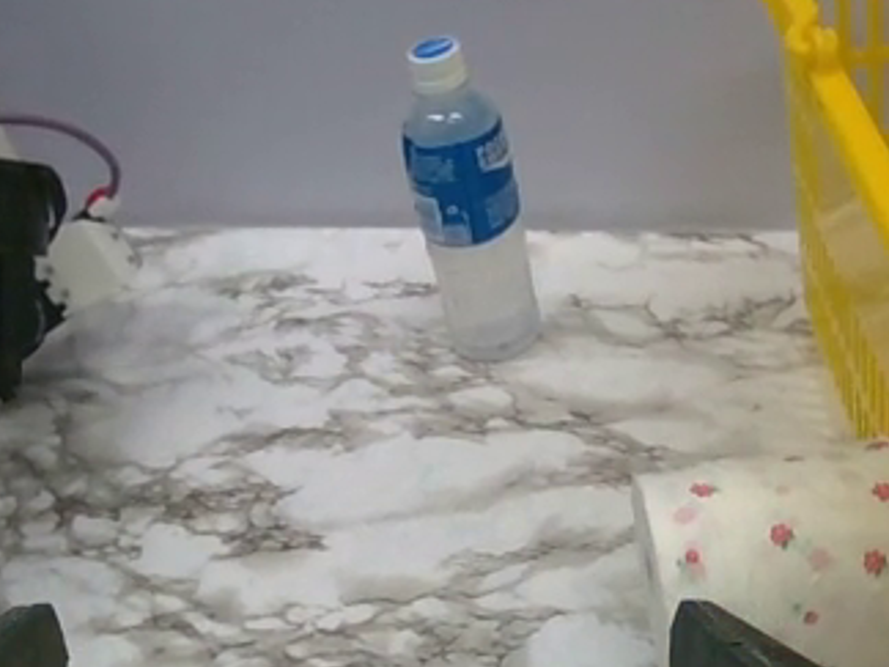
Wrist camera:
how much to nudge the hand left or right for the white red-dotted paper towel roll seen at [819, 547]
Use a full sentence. The sideways correction needed to align the end effector with the white red-dotted paper towel roll seen at [819, 547] is 181 mm to the right.
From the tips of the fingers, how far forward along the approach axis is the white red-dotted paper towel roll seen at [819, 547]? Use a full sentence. In the pointing direction, the distance still to close between the jaws and the white red-dotted paper towel roll seen at [819, 547] is 189 mm.
